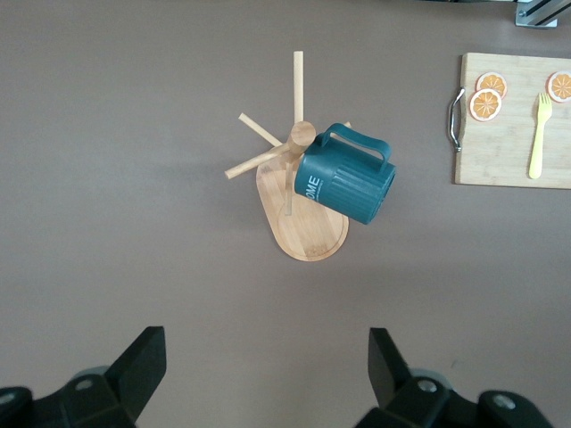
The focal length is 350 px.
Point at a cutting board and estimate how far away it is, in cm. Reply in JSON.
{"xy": [494, 156], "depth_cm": 63.5}
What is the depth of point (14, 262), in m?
0.59
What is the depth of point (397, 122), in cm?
63.4
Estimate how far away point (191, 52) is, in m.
0.60
